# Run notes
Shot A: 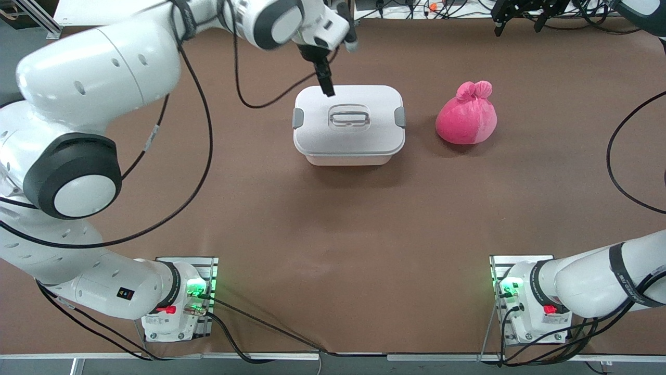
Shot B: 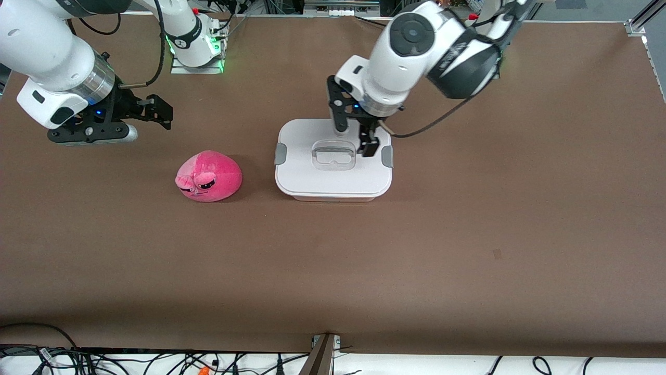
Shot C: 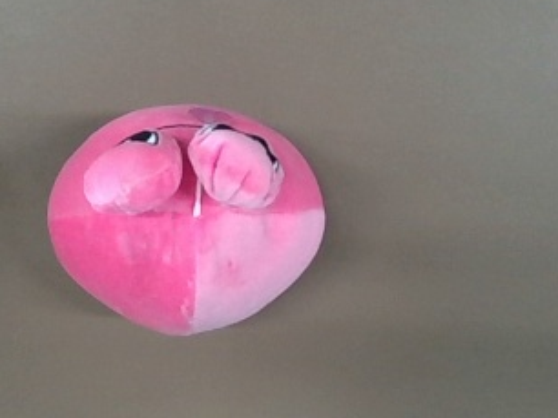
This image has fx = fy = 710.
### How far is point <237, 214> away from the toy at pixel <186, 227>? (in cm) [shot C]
approx. 3.1 cm

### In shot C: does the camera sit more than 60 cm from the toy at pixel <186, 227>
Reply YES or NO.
NO

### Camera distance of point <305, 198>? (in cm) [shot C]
approx. 47.3 cm

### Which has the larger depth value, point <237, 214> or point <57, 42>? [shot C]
point <57, 42>

